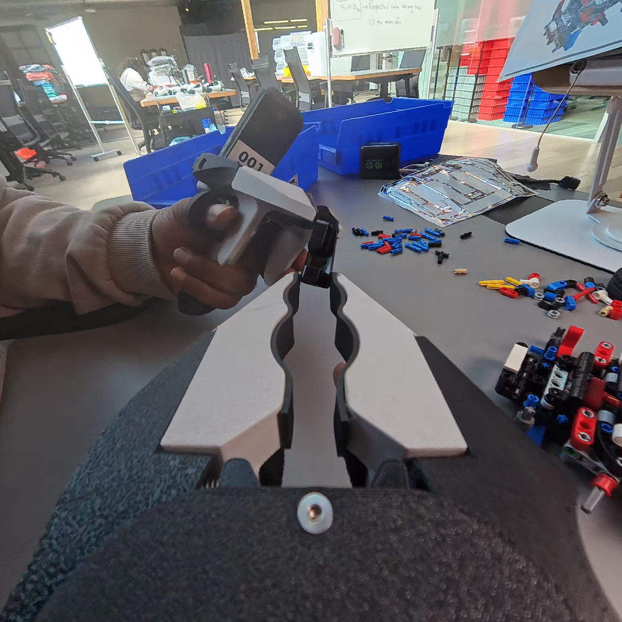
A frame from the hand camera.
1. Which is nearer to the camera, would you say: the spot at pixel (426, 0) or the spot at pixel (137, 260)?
spot at pixel (137, 260)
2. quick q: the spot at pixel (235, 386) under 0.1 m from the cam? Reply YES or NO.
YES.
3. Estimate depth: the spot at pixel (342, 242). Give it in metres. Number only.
0.397
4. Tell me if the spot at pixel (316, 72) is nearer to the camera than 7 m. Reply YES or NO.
YES.
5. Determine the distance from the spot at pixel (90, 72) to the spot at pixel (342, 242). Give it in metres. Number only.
5.013
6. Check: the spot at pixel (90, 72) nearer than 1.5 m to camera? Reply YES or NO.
NO.
